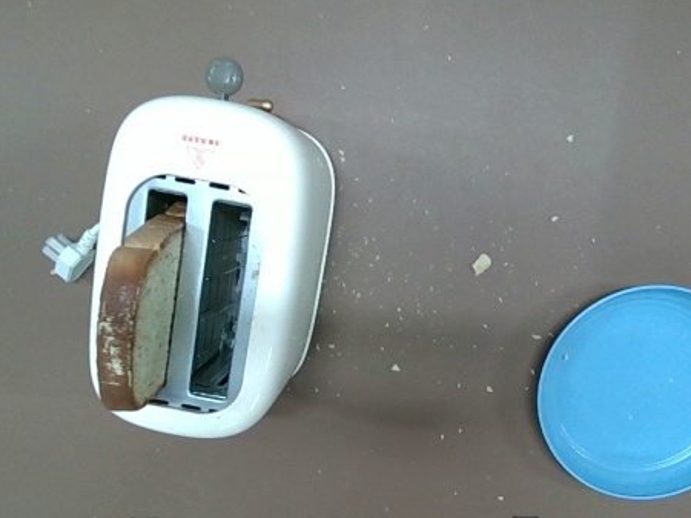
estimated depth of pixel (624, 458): 20.8 inches
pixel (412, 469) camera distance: 21.6 inches
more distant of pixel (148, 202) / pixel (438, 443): pixel (438, 443)
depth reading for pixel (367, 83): 20.4 inches
